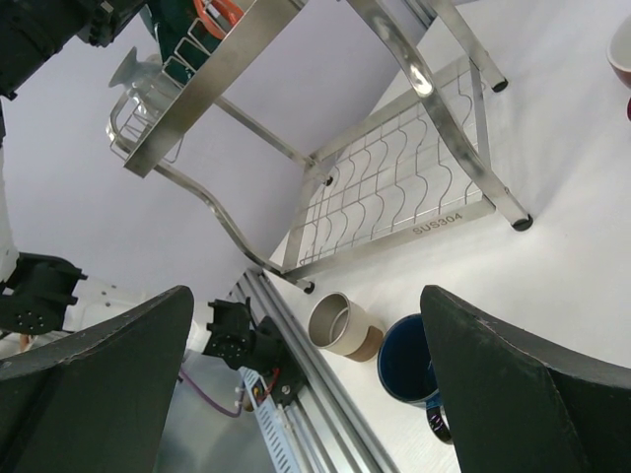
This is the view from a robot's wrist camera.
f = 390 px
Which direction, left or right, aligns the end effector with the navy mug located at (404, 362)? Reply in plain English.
The side of the gripper that the navy mug located at (404, 362) is on is the right.

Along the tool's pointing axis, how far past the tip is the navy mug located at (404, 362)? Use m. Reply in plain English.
The approach-axis offset between the TCP and the navy mug located at (404, 362) is 0.089 m.

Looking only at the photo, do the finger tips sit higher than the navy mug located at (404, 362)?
Yes.

